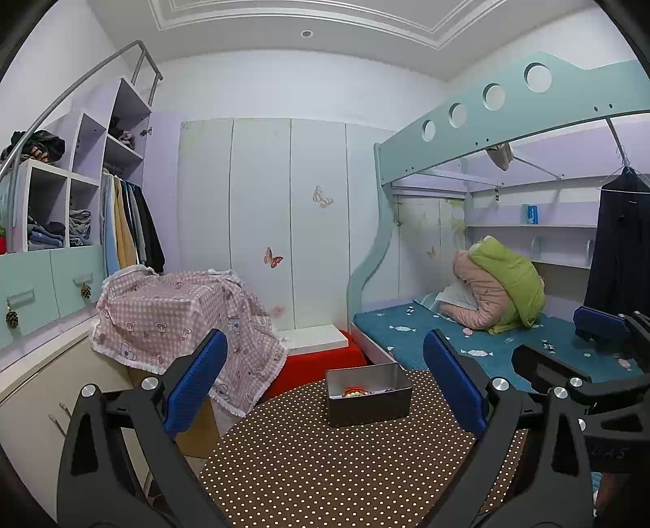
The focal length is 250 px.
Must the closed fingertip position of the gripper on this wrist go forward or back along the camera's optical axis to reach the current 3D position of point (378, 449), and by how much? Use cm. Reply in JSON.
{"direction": "forward", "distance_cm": 16.5}

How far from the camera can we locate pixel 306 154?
1570mm

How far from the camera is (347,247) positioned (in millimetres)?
1702

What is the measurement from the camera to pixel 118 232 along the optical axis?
0.839m

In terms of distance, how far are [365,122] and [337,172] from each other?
48.5cm

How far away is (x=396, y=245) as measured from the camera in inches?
70.76

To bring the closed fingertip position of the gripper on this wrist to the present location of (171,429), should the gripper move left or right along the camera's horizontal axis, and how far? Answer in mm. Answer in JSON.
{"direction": "left", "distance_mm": 49}

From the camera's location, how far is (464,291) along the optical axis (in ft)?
4.693

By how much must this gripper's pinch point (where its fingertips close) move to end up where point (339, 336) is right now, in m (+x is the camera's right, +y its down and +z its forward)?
(0.089, 0.426, 1.359)

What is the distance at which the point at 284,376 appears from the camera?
1.289 meters

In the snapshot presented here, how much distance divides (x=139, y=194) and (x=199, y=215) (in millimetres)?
429

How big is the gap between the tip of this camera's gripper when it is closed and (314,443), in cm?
31.6

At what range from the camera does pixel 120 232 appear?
84.8 centimetres

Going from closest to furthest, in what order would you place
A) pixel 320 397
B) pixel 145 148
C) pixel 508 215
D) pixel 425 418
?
pixel 425 418 < pixel 320 397 < pixel 145 148 < pixel 508 215

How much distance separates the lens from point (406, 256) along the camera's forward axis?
5.996 feet

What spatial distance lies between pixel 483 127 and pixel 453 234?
131.2 cm

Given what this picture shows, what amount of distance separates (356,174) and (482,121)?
1.021 metres

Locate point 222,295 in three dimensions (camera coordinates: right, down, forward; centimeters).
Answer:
(-47.7, 15.6, 108.9)

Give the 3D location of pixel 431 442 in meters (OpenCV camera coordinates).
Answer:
(0.166, 0.281, 0.286)

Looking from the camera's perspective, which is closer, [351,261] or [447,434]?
[447,434]

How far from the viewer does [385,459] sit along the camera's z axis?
0.271 metres

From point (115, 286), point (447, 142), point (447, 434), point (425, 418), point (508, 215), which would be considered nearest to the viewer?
point (447, 434)

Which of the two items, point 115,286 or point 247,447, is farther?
point 115,286

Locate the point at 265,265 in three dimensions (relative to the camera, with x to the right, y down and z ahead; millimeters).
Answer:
(-377, 27, 1571)

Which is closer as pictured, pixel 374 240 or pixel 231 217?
pixel 231 217

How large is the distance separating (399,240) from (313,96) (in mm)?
1260

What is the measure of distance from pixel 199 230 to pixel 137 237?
1.464 ft
